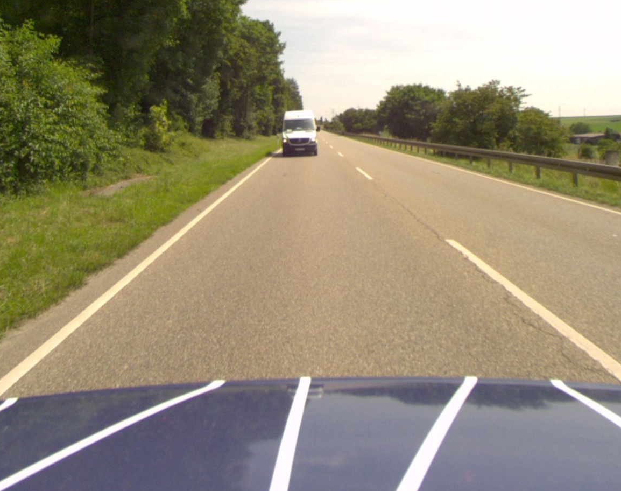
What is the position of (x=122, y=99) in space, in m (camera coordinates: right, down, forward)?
(-7.72, -5.87, 19.12)

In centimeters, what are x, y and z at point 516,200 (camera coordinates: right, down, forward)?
(469, -106, 1126)

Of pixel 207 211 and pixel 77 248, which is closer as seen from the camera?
pixel 77 248

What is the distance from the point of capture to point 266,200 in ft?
37.7

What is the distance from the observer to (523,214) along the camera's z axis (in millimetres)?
9380

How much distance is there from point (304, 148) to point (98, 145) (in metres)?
13.6

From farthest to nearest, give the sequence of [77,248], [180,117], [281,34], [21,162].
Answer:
[281,34]
[180,117]
[21,162]
[77,248]

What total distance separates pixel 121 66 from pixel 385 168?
1110cm

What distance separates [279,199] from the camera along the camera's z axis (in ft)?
37.5

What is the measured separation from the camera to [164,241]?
771 cm

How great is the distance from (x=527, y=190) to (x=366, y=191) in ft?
14.5

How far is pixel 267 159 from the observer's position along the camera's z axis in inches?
1017

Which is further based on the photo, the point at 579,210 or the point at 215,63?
the point at 215,63

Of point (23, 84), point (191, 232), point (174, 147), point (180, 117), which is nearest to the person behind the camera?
point (191, 232)

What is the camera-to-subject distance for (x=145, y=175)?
1672 centimetres

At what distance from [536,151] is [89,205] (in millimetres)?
19959

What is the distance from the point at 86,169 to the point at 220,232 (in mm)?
6521

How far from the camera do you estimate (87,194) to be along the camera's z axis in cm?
1262

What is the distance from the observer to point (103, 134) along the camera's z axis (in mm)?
14728

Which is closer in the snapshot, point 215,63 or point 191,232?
point 191,232

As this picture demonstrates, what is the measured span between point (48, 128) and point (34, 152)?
102 cm

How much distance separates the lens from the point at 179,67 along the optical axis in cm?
3256

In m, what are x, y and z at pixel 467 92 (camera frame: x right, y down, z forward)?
(8.59, -8.31, 25.82)
